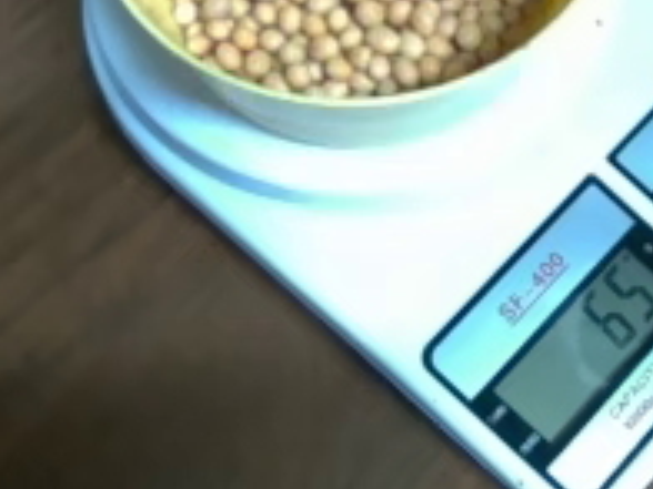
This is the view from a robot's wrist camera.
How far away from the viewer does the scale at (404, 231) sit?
The depth is 10.7 inches.

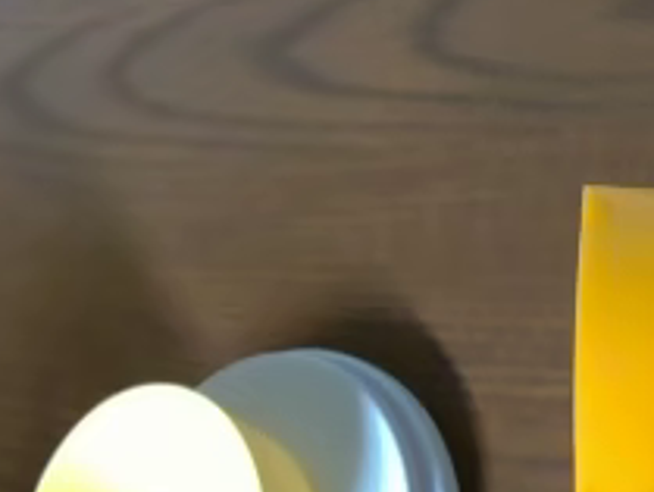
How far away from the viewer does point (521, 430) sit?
The depth is 15.0 inches.

